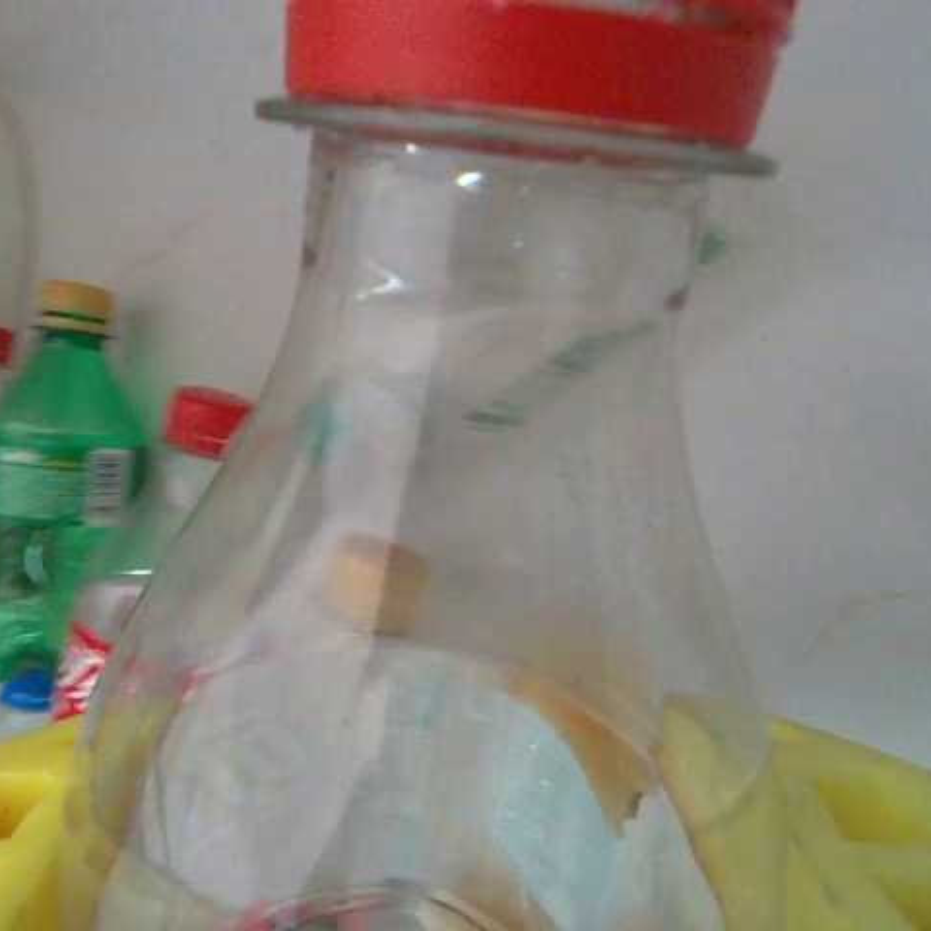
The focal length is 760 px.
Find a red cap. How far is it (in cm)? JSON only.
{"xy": [206, 417], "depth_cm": 24.8}
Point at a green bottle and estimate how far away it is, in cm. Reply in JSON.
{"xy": [63, 466], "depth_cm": 29.0}
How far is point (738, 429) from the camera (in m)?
0.191
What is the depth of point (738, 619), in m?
0.190
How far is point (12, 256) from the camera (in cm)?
38.1
